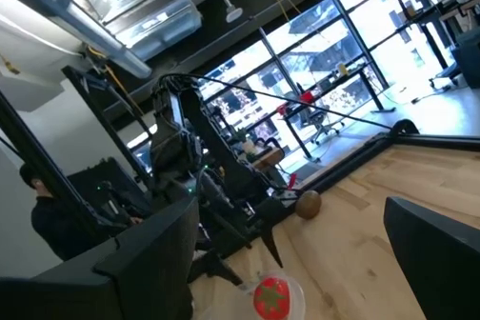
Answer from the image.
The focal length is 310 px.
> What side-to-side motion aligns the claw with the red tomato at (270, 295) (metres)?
Left: 0.011 m.
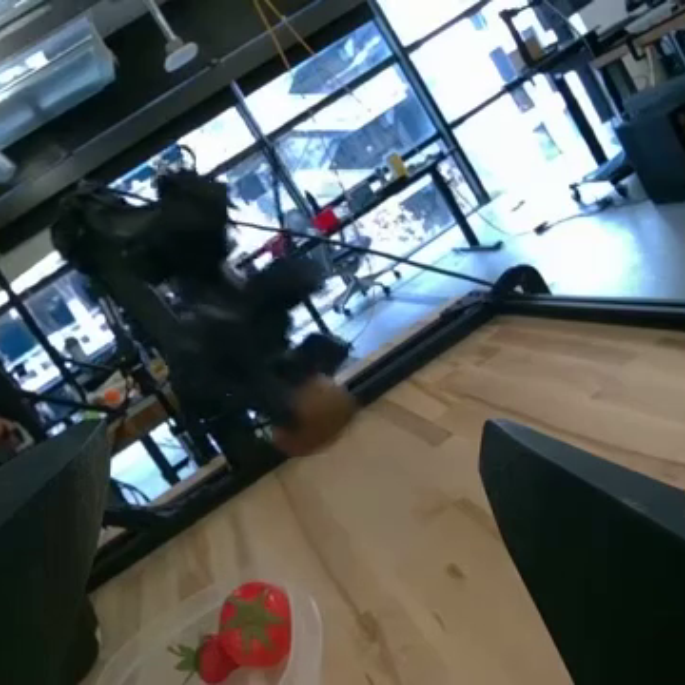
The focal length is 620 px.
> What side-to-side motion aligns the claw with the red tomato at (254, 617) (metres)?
Left: 0.011 m.
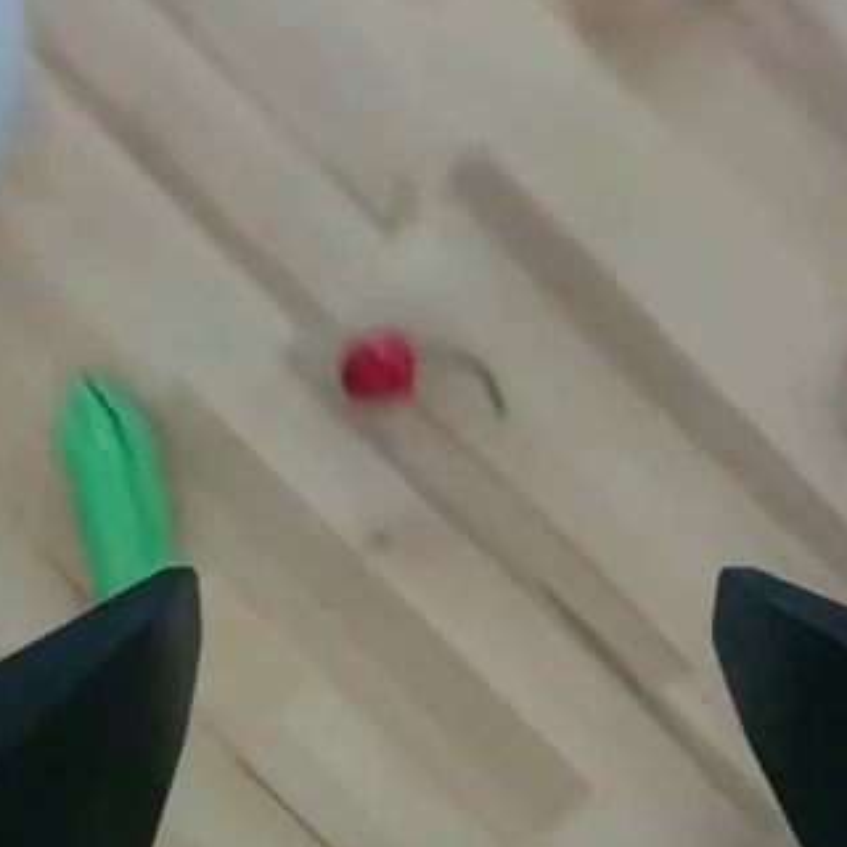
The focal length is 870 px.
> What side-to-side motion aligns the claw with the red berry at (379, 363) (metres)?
Left: 0.018 m.
